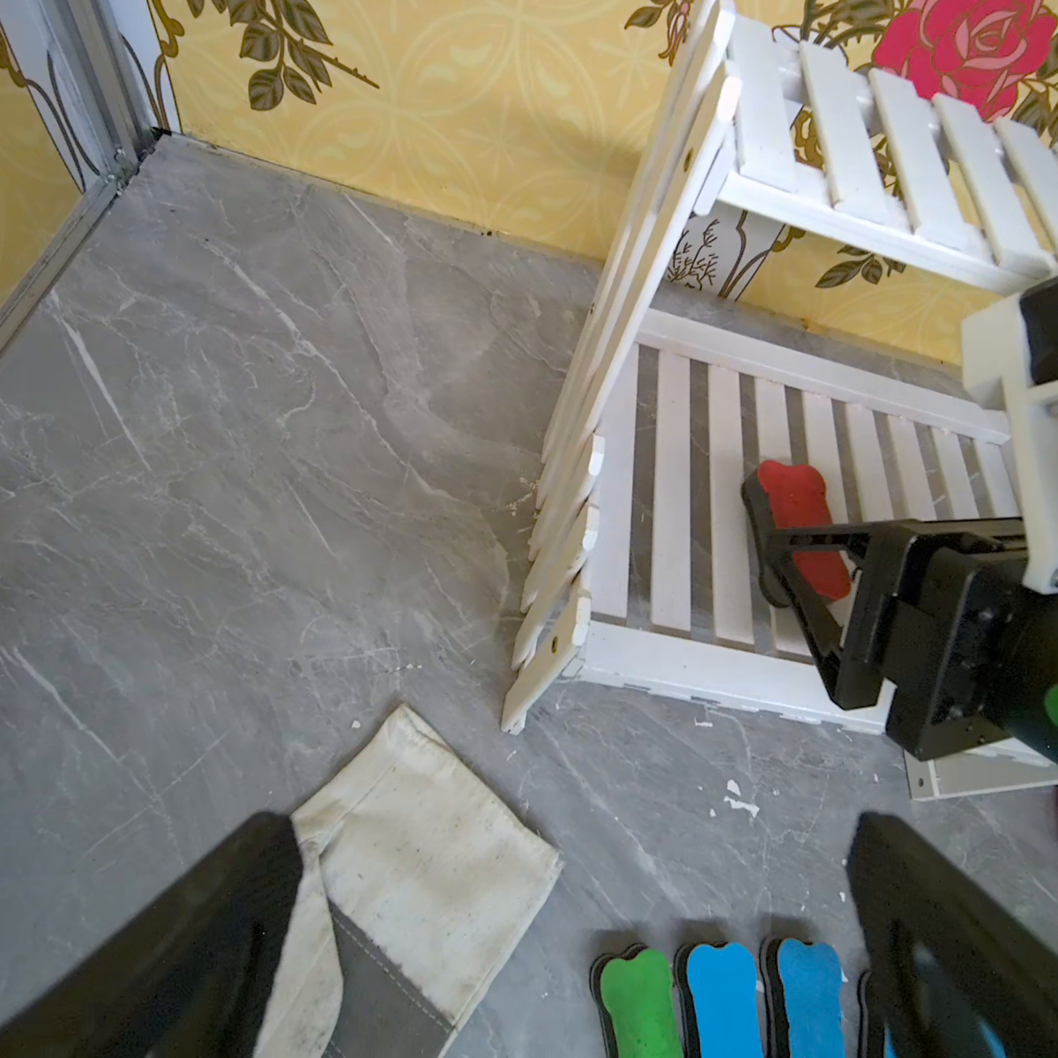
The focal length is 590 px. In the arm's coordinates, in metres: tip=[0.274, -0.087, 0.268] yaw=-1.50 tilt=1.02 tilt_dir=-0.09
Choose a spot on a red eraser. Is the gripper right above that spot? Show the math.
Red eraser: pixel (793, 487)
Going straight down, the gripper lands at: (445, 869)
Gap right in the image ≈ 0.160 m
Gap up in the image ≈ 0.169 m
Image right, in the arm's axes = (cos(yaw), sin(yaw)) = (cos(-1.50), sin(-1.50)) = (0.071, -0.997)
Image up, in the arm's axes = (-sin(yaw), cos(yaw)) = (0.997, 0.071)
Move = gap right · image right + gap up · image up = 0.160 · (0.071, -0.997) + 0.169 · (0.997, 0.071) = (0.180, -0.148) m
Target = tip + move = (0.274, -0.087) + (0.180, -0.148) = (0.454, -0.235) m
Distance to move = √(0.180² + (-0.148)²) = 0.233 m
Lined up (within 0.02 m)? 0.233 ≥ 0.02, so no
